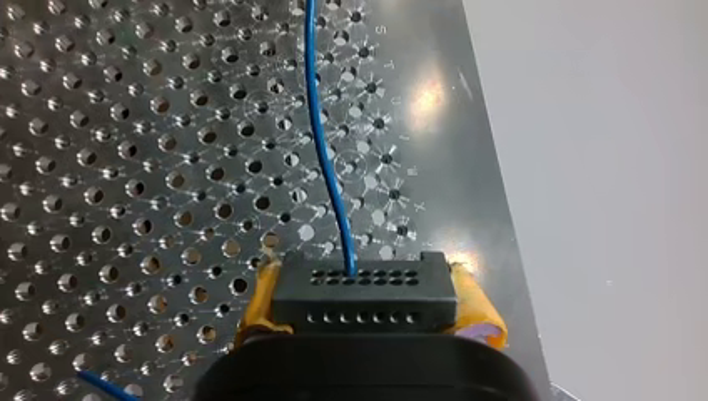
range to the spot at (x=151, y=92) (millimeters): 260
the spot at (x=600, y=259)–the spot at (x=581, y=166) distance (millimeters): 55
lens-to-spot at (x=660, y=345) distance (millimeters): 295
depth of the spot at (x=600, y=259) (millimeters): 293
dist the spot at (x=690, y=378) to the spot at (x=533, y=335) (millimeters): 107
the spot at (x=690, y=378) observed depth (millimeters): 296
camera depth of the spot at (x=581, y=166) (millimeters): 293
